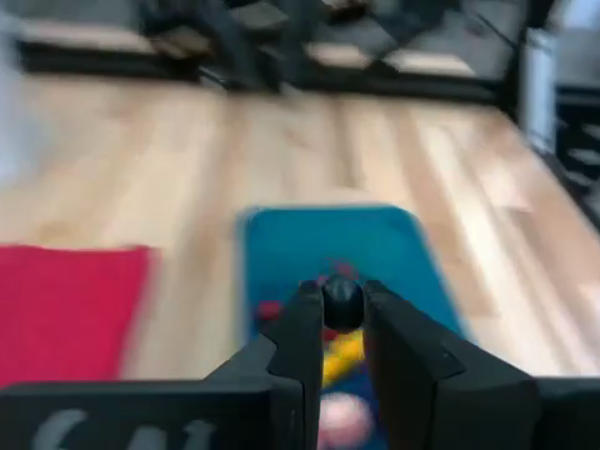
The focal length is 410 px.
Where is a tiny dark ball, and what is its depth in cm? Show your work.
Location: (344, 301)
Edges: (341, 276), (345, 332)
Size in pixels = √((345 - 341)² + (332 - 276)²) = 56 px
Physical size ≈ 1.5 cm
Depth = focal length × physical size / size in pixels = 410 × 1.5 / 56 = 11.0 cm
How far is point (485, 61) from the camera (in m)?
0.66
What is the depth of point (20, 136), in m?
0.39
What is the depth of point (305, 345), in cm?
7.0
